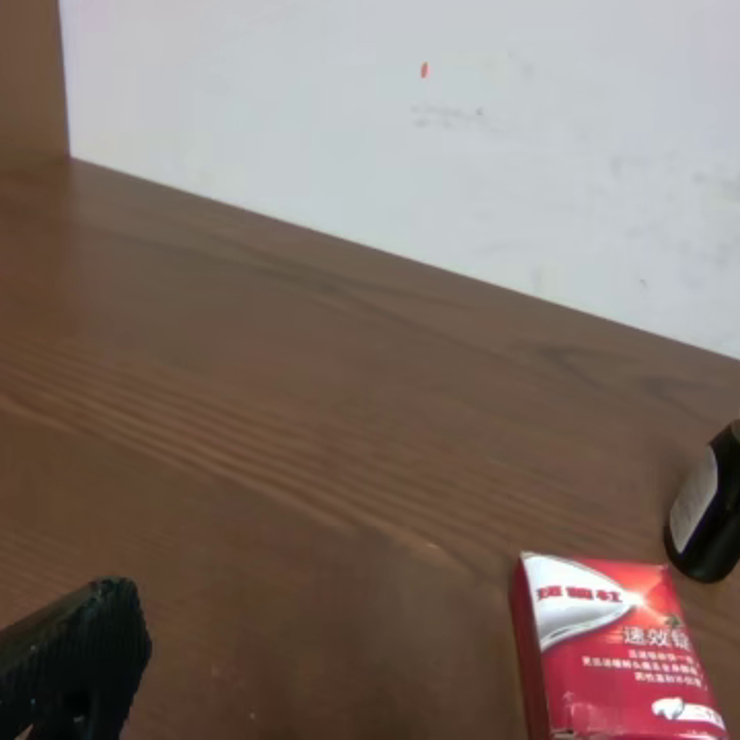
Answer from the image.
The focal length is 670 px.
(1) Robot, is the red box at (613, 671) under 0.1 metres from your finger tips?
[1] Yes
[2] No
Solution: [2]
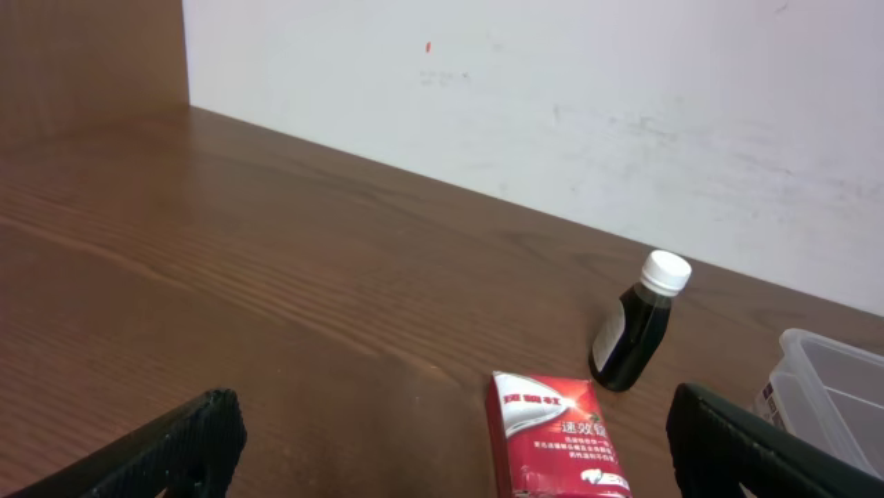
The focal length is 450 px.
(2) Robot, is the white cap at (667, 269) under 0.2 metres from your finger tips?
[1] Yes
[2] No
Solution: [2]
